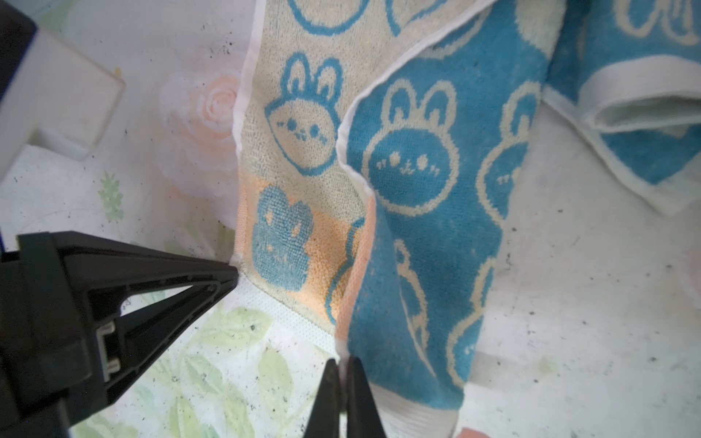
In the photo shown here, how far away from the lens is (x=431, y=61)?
12.9 cm

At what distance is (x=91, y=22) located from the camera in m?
0.176

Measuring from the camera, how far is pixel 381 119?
0.136 meters

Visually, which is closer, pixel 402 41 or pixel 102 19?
pixel 402 41

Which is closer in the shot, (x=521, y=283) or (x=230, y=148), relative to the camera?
(x=521, y=283)

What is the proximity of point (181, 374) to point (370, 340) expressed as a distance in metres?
0.167

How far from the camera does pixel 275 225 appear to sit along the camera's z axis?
0.478ft

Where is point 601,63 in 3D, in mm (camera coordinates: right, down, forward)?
(101, -62, 97)

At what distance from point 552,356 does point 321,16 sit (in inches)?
8.63

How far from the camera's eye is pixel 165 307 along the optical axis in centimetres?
14.2

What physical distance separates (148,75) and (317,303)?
7.36 inches

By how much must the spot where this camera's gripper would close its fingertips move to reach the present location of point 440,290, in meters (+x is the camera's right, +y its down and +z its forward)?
(0.054, -0.020, 0.041)

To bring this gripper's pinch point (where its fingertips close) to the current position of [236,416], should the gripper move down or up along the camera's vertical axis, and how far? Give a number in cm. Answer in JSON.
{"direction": "down", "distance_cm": 7.4}

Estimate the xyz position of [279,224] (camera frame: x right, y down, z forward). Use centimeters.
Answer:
(-3.8, -0.4, 14.5)

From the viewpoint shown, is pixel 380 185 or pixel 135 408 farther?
pixel 135 408

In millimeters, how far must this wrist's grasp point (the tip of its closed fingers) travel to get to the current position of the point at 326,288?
52

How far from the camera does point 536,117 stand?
0.413 ft

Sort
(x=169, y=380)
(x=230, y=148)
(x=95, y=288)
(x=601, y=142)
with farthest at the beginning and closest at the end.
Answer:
(x=169, y=380) > (x=230, y=148) > (x=601, y=142) > (x=95, y=288)

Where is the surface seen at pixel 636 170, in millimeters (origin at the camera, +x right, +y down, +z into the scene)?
(138, -28, 117)

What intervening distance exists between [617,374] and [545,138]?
12.1 centimetres

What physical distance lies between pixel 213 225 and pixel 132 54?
4.93 inches

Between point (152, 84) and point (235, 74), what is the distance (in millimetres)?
64

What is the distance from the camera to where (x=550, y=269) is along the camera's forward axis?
0.427 ft

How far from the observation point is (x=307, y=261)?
144 millimetres

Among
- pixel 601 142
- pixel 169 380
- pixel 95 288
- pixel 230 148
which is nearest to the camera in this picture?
pixel 95 288

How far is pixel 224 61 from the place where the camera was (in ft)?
0.518

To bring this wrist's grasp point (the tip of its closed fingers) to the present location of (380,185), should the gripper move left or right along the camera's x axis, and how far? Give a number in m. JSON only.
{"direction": "right", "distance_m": 0.022}
